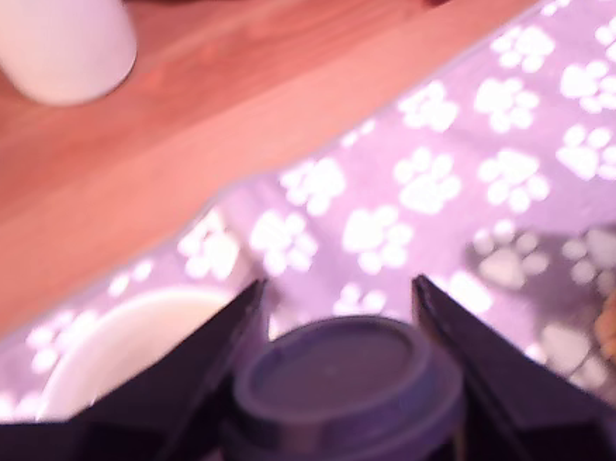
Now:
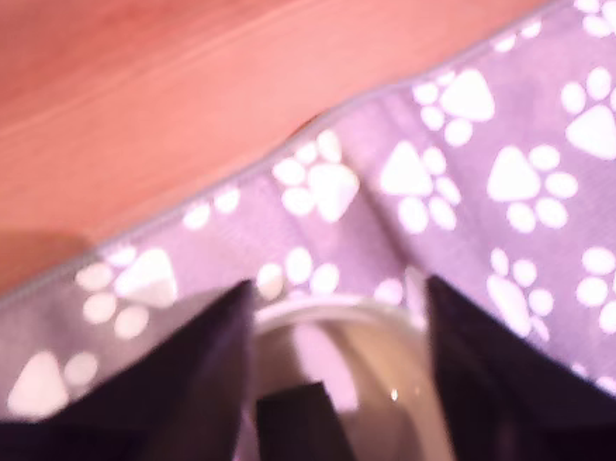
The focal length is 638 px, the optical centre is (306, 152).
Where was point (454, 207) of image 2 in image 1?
[312, 255]
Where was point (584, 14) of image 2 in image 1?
[405, 113]
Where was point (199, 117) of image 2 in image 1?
[123, 215]
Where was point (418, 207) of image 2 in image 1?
[278, 257]
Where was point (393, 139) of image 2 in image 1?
[259, 211]
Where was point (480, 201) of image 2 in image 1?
[338, 251]
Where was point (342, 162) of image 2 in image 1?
[225, 231]
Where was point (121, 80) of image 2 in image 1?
[66, 195]
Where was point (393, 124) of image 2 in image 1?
[259, 200]
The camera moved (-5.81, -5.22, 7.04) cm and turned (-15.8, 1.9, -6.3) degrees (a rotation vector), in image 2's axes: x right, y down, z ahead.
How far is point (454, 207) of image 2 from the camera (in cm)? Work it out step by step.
Match in image 1: (312, 255)
Lens distortion: small
With the camera's turn undone = (312, 255) rotated by (15.8, -1.9, 6.3) degrees = (289, 77)
Disparity in x = 289 - 454 = -165 px
Pixels from centre = 289 - 306 = -17 px
Depth = (focal length * move right - pixels from centre * move ahead) / disparity = (638 * (-5.81) - (-17) * 7.04) / (-165) = (-3706.78 - (-119.68)) / (-165) = -3587.1 / (-165) = 21.7 cm
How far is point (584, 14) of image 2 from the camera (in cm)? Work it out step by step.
Match in image 1: (405, 113)
Lens distortion: small
With the camera's turn undone = (405, 113) rotated by (15.8, -1.9, 6.3) degrees = (402, -60)
Disparity in x = 402 - 584 = -182 px
Pixels from centre = 402 - 306 = 96 px
Depth = (focal length * move right - pixels from centre * move ahead) / disparity = (638 * (-5.81) - 96 * 7.04) / (-182) = (-3706.78 - 675.84) / (-182) = -4382.62 / (-182) = 24.1 cm
